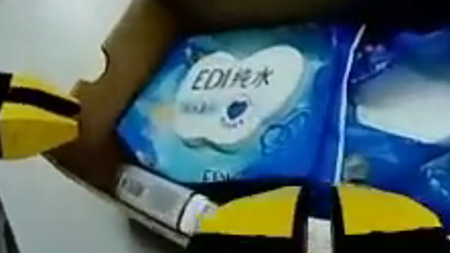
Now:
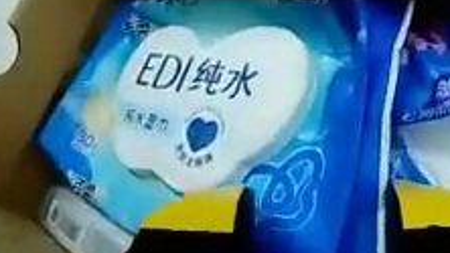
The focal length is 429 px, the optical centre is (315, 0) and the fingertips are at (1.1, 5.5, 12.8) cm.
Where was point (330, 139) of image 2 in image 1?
[314, 104]
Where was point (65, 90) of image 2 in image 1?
[137, 97]
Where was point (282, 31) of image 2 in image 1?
[288, 48]
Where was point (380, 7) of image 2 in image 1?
[345, 28]
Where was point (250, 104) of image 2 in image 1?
[267, 89]
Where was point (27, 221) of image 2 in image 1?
[101, 191]
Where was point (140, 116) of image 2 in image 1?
[195, 107]
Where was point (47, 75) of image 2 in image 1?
[126, 86]
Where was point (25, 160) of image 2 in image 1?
[104, 147]
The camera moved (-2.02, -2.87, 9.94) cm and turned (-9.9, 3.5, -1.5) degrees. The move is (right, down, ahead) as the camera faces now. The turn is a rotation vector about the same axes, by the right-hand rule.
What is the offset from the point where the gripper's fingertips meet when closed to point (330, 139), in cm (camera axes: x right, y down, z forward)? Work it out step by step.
Match in image 1: (314, 104)
Lens distortion: small
Without the rotation = (314, 104) rotated by (9.9, -3.5, 1.5) degrees = (286, 28)
Disparity in y = 28 - 139 = -111 px
Pixels from centre = 28 - 0 = 28 px
Depth = (focal length * move down - pixels from centre * move ahead) / disparity = (429 * (-2.87) - 28 * 9.94) / (-111) = (-1231.23 - 278.32) / (-111) = -1509.55 / (-111) = 13.6 cm
Right of the camera ≈ 0.5 cm
Down from the camera ≈ 4.6 cm
Offset = (right, down, depth) - fingertips = (0.5, 4.6, 13.6) - (1.1, 5.5, 12.8) = (-0.6, -0.9, 0.8) cm
Between the fingers? maybe
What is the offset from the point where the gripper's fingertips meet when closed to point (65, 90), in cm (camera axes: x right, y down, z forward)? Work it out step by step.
Match in image 1: (137, 97)
Lens distortion: large, but it mostly cancels out here
Without the rotation = (137, 97) rotated by (9.9, -3.5, 1.5) degrees = (108, 18)
Disparity in y = 18 - 90 = -72 px
Pixels from centre = 18 - 0 = 18 px
Depth = (focal length * move down - pixels from centre * move ahead) / disparity = (429 * (-2.87) - 18 * 9.94) / (-72) = (-1231.23 - 178.92) / (-72) = -1410.15 / (-72) = 19.6 cm
Right of the camera ≈ -13.3 cm
Down from the camera ≈ 4.8 cm
Offset = (right, down, depth) - fingertips = (-13.3, 4.8, 19.6) - (1.1, 5.5, 12.8) = (-14.4, -0.7, 6.8) cm
Between the fingers? no
